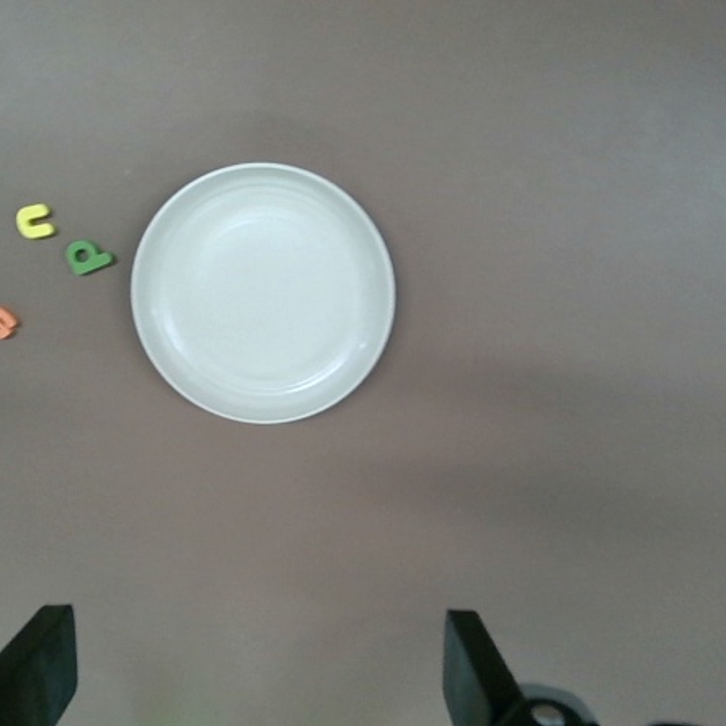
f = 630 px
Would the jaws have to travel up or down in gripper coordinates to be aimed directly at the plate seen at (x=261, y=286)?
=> Up.
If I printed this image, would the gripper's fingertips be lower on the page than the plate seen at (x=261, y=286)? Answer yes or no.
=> Yes.
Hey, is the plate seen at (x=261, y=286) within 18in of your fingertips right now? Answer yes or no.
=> Yes.
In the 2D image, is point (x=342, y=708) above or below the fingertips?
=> Below.
